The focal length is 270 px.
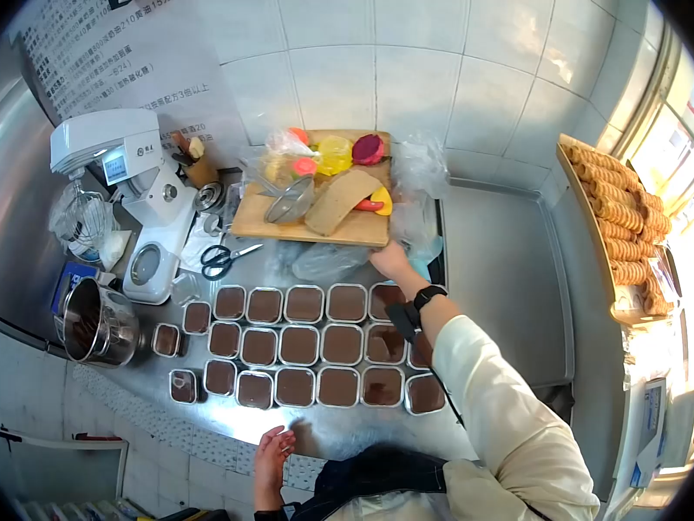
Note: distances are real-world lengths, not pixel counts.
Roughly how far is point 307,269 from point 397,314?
23.7 cm

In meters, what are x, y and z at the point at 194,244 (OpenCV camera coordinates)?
(-0.454, -0.049, 0.703)

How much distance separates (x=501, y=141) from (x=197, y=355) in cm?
101.1

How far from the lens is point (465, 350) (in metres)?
0.32

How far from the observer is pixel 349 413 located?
503mm

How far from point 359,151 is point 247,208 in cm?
28.9

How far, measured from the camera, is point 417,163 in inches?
20.46

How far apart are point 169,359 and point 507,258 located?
1.04 meters

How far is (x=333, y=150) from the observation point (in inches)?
22.89

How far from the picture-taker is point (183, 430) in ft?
3.67

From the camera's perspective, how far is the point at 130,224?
2.625 ft

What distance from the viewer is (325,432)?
19.11 inches

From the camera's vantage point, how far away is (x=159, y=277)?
2.077 ft

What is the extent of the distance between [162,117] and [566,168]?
109.7 cm

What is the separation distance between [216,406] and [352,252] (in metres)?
0.49

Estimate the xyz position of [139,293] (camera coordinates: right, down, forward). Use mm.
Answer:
(-630, 99, 625)

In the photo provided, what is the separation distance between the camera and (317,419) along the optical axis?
50.0cm

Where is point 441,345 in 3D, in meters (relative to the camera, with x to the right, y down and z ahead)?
(0.137, 0.122, 0.354)
